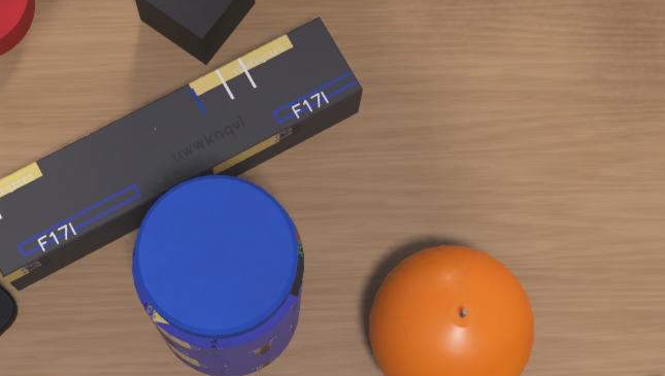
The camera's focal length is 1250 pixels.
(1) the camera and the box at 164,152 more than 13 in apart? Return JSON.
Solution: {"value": true}
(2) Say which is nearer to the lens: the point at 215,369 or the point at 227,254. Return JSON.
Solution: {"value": "point at 227,254"}
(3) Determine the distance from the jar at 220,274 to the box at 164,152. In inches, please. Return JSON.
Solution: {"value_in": 5.2}
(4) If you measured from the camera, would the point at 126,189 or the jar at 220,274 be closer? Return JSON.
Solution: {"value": "jar at 220,274"}
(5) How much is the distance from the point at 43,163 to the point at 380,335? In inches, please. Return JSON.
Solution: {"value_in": 7.3}
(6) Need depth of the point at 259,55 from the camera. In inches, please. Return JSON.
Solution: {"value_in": 25.0}
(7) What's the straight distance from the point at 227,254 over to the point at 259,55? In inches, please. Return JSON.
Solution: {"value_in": 6.2}
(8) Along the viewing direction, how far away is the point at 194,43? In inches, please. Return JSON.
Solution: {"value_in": 25.7}
